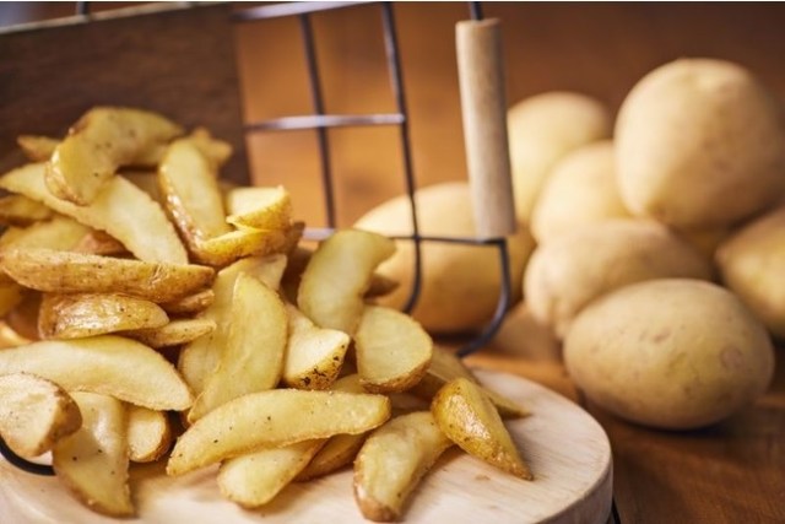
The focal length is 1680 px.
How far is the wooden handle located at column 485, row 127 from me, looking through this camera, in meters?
The wooden handle located at column 485, row 127 sits about 0.700 meters away.
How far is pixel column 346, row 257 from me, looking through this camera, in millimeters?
Close to 658 millimeters.
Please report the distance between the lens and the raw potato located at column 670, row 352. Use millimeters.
Roughly 661 millimeters from the viewpoint.
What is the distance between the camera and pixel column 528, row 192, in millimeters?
Close to 884 millimeters.
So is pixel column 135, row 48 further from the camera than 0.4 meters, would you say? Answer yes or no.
Yes.
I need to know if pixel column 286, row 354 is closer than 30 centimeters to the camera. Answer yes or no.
No.
